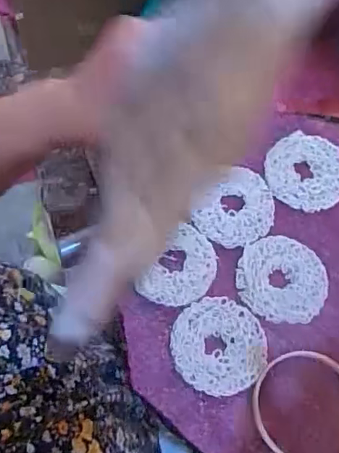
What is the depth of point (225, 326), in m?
0.429
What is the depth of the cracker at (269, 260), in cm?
45.8
